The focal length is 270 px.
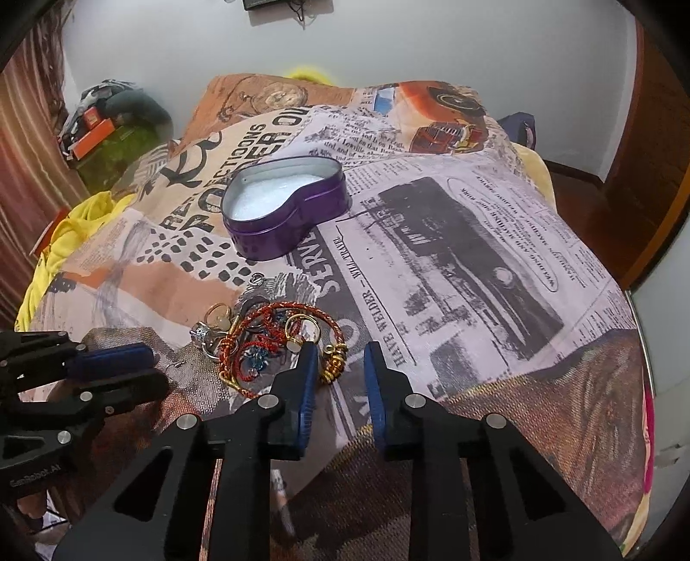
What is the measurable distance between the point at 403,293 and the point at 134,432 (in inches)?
6.69

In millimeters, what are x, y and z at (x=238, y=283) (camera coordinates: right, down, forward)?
(-65, -1, 169)

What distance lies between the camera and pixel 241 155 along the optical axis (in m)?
0.287

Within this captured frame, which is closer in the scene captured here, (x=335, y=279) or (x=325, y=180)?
(x=335, y=279)

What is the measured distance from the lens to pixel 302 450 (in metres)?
0.065

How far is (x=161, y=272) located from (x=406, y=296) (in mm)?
170

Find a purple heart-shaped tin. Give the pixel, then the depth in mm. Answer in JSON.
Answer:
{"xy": [276, 242], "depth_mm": 173}

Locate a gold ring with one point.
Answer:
(217,313)

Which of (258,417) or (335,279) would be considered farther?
(335,279)

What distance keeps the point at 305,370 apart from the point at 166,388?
0.282ft

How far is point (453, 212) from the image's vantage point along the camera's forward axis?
7.19 inches

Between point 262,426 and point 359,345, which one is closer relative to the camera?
point 262,426

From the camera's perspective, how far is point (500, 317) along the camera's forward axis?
121 mm

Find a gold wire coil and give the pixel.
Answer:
[334,366]

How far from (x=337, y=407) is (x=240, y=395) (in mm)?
48

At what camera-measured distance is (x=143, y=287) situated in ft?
0.503

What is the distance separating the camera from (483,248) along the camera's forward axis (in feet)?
0.512

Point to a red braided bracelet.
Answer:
[302, 307]

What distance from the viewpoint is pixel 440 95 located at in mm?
490

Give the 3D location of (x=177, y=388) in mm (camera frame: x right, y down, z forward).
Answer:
(-88, 57, 120)

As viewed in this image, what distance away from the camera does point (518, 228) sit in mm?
168
